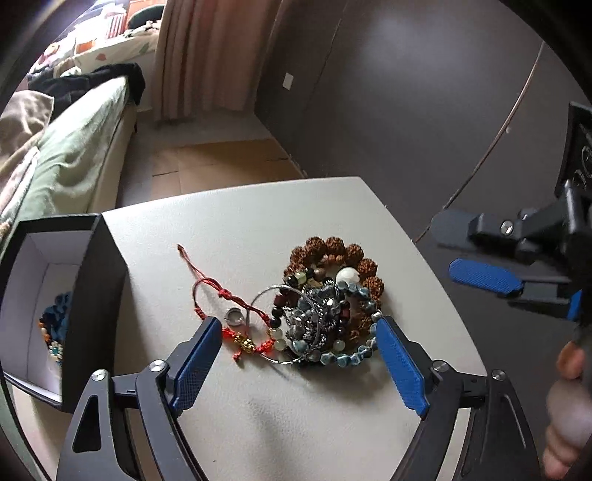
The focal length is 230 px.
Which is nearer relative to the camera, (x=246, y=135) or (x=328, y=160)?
(x=328, y=160)

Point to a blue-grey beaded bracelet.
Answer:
(344, 357)

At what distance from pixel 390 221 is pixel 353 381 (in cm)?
18.5

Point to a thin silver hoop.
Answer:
(259, 300)

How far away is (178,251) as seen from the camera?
167 mm

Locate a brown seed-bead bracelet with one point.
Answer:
(333,252)

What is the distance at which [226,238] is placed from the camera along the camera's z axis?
0.19m

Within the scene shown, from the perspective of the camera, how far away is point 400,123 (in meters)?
0.53

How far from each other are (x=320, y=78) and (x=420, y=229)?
74.6 centimetres

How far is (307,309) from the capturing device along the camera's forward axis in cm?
13.9

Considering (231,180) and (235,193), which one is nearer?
(235,193)

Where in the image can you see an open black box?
(93,296)

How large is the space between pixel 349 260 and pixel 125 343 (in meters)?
0.19

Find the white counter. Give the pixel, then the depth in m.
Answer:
(241, 222), 0.199 m

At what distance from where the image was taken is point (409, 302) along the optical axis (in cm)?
19.3

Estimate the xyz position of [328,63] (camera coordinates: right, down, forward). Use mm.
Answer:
(123, -793, 672)

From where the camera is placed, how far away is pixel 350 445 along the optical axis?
0.11m

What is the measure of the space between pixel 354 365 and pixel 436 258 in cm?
52.9

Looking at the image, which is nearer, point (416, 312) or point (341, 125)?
point (416, 312)

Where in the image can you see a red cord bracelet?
(222, 292)

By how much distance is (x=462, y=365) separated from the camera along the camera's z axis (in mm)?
163

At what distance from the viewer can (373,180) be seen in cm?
68.7

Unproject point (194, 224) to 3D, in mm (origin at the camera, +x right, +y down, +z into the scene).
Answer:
(-91, -29, 185)
